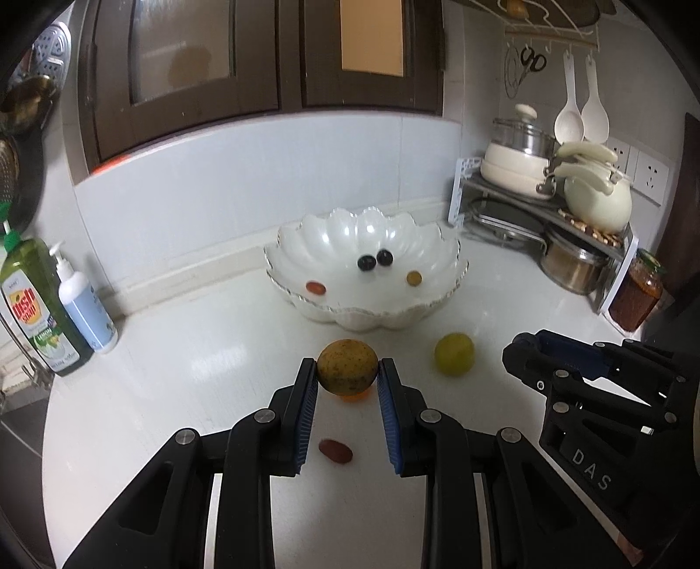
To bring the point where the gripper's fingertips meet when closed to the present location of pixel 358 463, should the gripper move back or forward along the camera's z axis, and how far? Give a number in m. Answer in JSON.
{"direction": "forward", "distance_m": 0.081}

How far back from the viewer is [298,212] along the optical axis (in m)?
0.459

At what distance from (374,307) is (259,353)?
16.3cm

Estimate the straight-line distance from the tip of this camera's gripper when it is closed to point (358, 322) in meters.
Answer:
0.161

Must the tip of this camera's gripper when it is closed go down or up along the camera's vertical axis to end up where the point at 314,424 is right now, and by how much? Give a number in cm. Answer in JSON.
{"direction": "down", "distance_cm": 9.1}

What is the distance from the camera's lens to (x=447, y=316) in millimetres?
361

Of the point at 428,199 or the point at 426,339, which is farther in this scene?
the point at 428,199

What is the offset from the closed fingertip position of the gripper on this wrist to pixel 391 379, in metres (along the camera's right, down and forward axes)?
(0.017, -0.003, -0.032)

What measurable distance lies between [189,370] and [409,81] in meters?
0.683

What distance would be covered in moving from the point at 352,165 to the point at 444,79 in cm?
37.0

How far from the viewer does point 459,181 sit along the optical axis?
0.499m

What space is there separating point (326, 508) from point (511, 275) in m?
0.475

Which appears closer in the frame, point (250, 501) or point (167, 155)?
point (250, 501)

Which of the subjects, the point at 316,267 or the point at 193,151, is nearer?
the point at 193,151

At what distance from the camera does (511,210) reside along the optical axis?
1.872 feet

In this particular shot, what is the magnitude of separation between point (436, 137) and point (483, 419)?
0.545 meters

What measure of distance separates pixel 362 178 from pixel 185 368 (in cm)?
43.8

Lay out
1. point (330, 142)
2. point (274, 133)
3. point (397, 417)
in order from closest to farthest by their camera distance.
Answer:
point (397, 417), point (274, 133), point (330, 142)

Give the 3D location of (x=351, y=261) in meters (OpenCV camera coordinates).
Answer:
(0.007, -0.061, 0.458)

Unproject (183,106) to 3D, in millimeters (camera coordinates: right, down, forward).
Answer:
(-270, -315, 299)

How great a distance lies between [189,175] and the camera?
32.6 centimetres

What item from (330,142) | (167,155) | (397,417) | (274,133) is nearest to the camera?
(397,417)

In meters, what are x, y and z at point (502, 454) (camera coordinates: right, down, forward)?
(0.041, 0.042, 0.054)

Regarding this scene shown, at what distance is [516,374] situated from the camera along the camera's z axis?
13.0 centimetres

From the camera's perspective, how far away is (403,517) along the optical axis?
0.168 m

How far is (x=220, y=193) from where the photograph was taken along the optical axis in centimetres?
36.8

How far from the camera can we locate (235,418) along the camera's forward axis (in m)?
0.244
